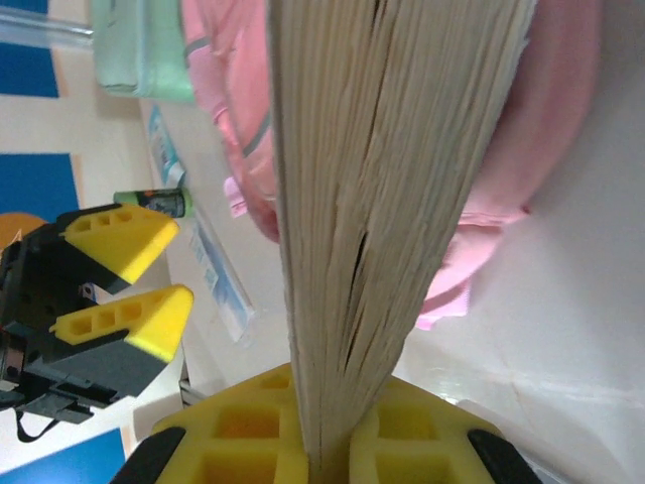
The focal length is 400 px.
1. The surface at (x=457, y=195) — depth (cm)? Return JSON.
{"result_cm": 6.1}
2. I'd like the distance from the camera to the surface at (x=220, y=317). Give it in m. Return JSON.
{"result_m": 0.609}
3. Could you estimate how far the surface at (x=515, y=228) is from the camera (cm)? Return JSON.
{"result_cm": 23.7}
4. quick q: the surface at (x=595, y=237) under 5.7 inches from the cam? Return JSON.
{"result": false}
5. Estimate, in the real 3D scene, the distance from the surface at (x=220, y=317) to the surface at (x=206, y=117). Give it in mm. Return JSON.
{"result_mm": 295}
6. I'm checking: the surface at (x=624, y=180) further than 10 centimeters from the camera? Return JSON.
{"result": true}
